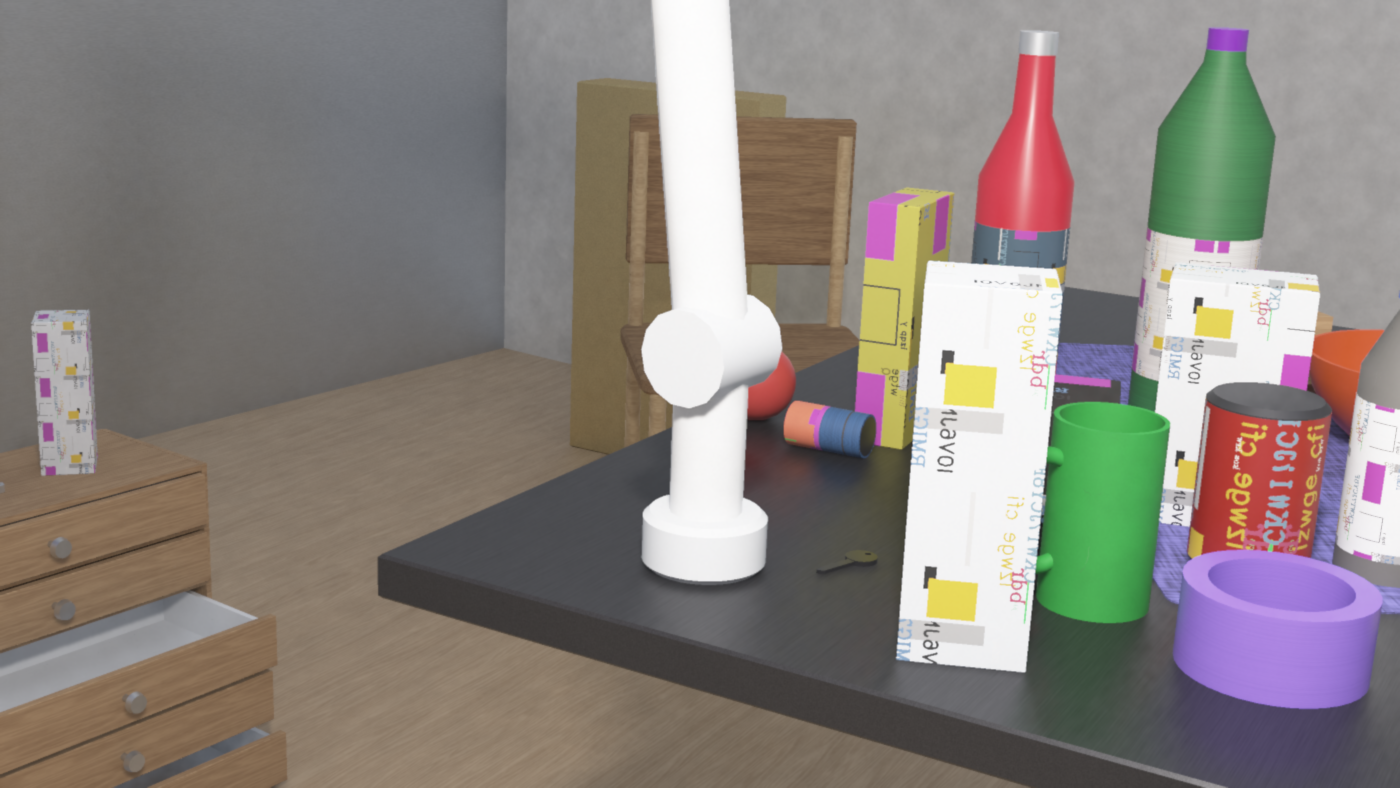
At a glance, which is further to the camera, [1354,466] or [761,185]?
[761,185]

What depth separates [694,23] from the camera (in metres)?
0.959

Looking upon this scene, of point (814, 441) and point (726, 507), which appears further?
point (814, 441)

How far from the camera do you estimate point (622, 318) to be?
387.2cm

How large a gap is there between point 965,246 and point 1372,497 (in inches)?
115.12

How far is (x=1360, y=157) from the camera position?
3.380 metres

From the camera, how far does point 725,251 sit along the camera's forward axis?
38.87 inches

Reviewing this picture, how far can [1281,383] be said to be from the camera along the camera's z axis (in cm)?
110.9

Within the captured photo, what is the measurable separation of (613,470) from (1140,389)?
1.458ft

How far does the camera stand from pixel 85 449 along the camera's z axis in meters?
2.358

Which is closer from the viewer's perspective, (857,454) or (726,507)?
(726,507)

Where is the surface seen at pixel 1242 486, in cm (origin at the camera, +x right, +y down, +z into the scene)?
(32.6, 5.6, 104.0)

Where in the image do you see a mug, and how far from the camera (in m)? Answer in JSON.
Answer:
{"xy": [1102, 511], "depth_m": 0.973}

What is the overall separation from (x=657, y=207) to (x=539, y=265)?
159.9 cm

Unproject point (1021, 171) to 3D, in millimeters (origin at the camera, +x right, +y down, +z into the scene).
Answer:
(251, -174, 1350)

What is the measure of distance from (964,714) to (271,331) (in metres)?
3.552

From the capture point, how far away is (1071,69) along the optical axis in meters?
3.706

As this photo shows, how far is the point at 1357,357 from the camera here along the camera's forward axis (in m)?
1.414
